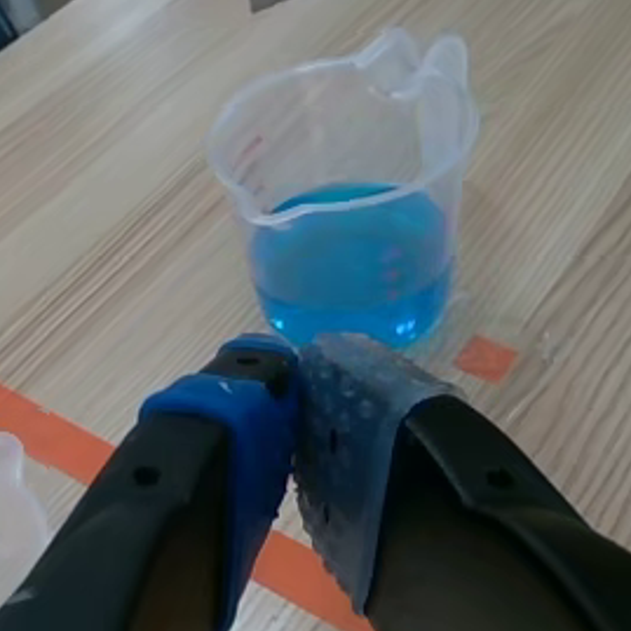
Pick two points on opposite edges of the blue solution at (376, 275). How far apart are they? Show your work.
Physical span ≈ 7.1 cm
Edges: (259, 298), (451, 261)
Span in pixels = sqrt((451 - 259)^2 + (298 - 261)^2) = 196 px
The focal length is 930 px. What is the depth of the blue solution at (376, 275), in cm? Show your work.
Depth = focal length * physical span / span in pixels = 930 * 7.1 / 196 = 33.7 cm
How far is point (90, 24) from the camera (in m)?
0.61
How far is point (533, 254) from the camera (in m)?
0.39
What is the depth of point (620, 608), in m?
0.07
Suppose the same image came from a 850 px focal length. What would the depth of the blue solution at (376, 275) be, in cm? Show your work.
Depth = focal length * physical span / span in pixels = 850 * 7.1 / 196 = 30.8 cm
